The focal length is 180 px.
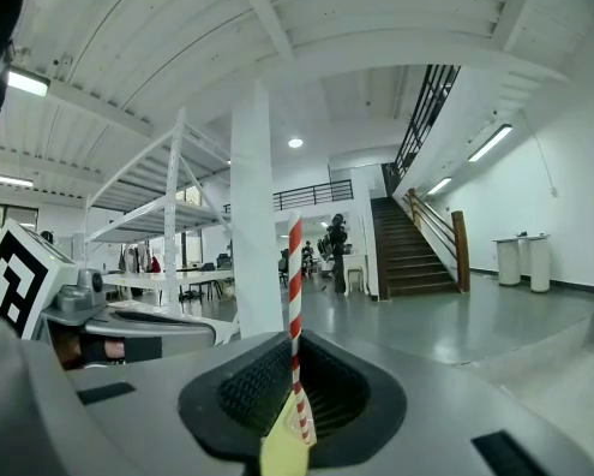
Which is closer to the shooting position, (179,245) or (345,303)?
(345,303)

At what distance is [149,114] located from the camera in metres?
1.597

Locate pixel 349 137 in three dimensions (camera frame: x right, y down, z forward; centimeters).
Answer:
(199.4, -380.3, 631.5)

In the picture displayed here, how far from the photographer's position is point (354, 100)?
15.869 ft

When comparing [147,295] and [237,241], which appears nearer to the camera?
[237,241]

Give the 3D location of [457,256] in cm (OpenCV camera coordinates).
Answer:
(254.6, 27.8, 233.7)

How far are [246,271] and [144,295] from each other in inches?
215.34

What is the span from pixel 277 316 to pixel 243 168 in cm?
109.3

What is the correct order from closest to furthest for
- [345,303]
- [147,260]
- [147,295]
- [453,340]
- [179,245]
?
1. [453,340]
2. [345,303]
3. [147,295]
4. [147,260]
5. [179,245]

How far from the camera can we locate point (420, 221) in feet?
13.154

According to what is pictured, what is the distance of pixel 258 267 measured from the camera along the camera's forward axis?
1.189m

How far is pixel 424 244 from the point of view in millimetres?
3464

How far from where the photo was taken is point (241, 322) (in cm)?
113.8

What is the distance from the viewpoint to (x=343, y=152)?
6.737m

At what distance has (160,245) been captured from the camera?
5634mm

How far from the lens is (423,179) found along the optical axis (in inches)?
151.26

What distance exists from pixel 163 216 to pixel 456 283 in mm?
3867

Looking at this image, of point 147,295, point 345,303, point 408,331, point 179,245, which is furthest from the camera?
point 179,245

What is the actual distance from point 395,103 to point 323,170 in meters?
3.583

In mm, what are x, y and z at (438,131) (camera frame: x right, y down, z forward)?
(2362, -1793, 2366)

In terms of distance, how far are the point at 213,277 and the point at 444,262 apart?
394.8cm

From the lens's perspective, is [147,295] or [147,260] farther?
[147,260]

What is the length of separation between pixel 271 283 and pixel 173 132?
1.135 m
